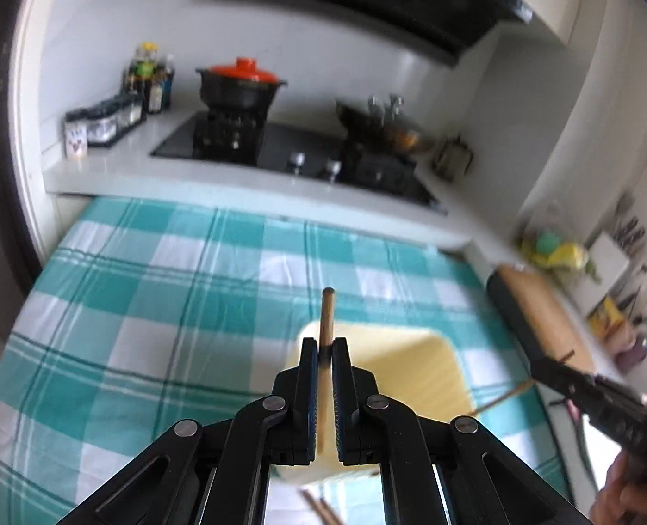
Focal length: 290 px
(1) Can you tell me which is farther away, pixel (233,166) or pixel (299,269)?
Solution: Pixel (233,166).
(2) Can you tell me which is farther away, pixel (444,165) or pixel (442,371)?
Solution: Pixel (444,165).
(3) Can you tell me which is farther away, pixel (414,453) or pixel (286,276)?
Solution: Pixel (286,276).
